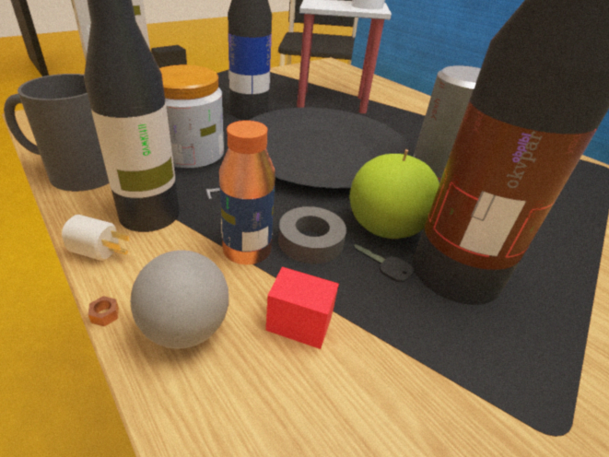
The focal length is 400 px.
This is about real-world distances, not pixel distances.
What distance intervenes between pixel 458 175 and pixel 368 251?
4.45 inches

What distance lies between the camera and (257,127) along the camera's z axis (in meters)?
0.297

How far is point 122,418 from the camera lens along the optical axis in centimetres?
23.5

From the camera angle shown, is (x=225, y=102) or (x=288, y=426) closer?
(x=288, y=426)

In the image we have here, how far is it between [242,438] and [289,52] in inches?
84.73

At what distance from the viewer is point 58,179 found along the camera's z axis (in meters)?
0.402

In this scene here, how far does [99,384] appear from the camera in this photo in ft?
3.384

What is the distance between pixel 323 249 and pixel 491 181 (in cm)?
13.9

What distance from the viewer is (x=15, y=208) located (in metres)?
1.576

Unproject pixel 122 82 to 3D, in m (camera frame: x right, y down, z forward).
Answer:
(-0.135, -0.109, 0.285)

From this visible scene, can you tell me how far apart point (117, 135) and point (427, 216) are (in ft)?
0.886

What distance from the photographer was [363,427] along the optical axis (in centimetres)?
24.8

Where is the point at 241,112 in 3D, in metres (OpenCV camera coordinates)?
(-0.094, -0.172, 0.585)

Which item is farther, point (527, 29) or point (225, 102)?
point (225, 102)

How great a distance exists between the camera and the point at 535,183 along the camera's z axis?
267mm

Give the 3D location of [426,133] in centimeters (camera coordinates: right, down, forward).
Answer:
(13.4, -10.7, 45.7)

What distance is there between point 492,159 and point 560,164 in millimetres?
38

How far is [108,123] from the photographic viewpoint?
0.302 metres

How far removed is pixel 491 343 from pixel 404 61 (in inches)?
27.04

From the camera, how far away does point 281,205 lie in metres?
0.424
